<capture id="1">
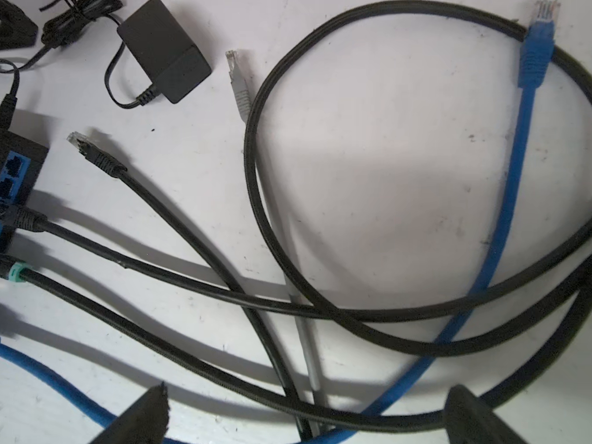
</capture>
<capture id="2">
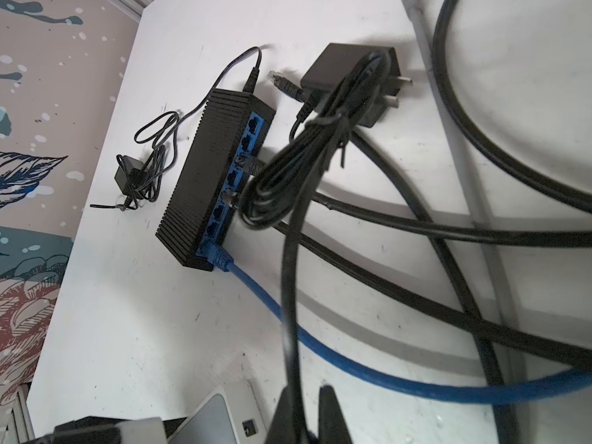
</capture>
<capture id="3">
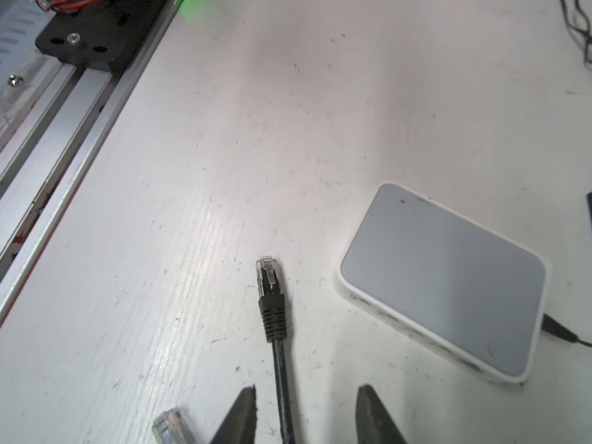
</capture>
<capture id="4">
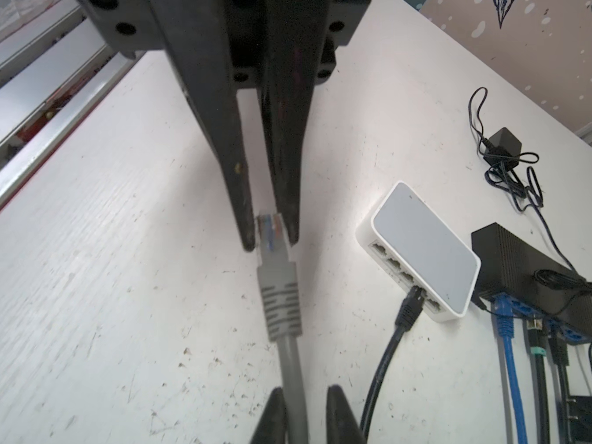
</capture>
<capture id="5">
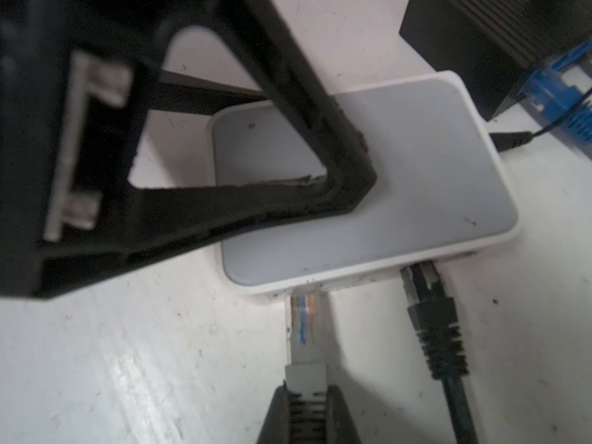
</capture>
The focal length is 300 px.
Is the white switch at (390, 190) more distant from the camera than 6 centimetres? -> Yes
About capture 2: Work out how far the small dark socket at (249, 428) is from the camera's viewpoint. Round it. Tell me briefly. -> Estimated at 18 centimetres.
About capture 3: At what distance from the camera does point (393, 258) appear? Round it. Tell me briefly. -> 16 centimetres, roughly.
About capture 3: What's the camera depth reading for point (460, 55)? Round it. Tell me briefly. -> That's 25 centimetres.
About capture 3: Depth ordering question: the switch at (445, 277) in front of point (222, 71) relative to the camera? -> Yes
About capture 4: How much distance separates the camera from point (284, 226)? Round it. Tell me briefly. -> Depth: 11 centimetres.
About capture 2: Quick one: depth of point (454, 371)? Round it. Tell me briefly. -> Close to 13 centimetres.
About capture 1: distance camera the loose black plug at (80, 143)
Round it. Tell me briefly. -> Close to 20 centimetres.
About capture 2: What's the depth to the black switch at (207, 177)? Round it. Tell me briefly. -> Somewhere near 25 centimetres.
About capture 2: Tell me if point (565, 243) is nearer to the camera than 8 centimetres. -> No
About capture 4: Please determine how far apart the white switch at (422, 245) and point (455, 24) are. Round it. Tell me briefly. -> It's about 52 centimetres.
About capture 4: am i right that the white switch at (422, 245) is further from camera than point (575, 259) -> No
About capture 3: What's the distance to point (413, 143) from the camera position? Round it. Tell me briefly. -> Maybe 22 centimetres.
